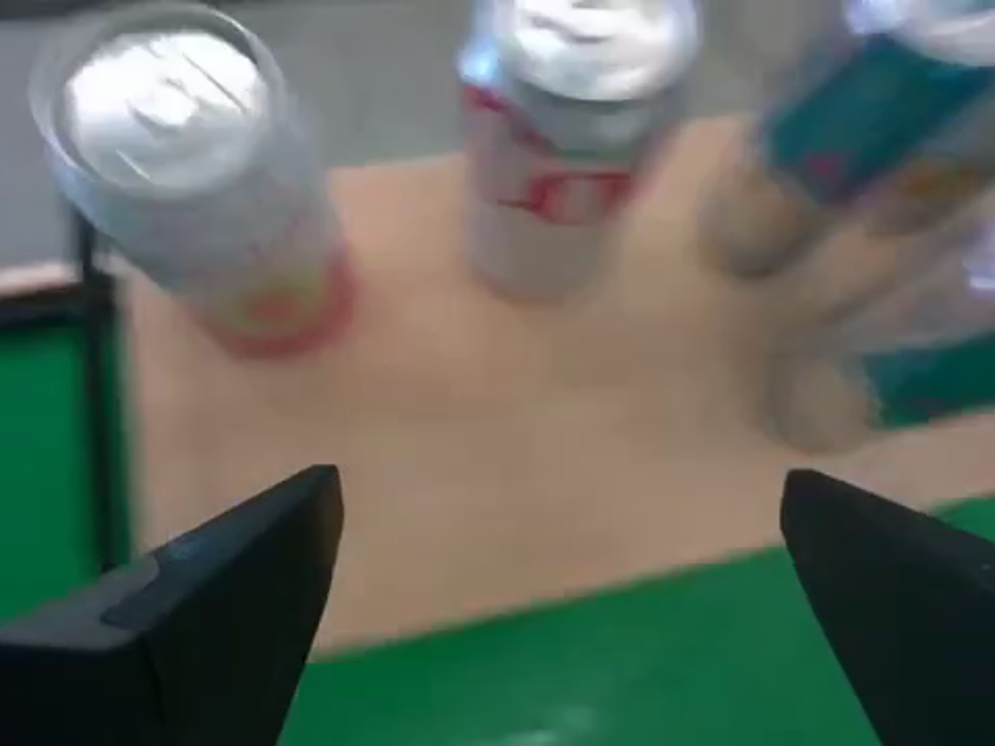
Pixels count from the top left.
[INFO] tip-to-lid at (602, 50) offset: right: 0.014 m, up: 0.076 m and forward: 0.088 m
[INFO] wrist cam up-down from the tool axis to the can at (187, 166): up: 0.049 m
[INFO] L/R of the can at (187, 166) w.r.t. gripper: left
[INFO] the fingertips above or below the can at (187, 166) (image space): below
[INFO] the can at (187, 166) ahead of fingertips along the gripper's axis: 0.065 m
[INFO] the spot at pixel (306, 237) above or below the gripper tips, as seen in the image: above
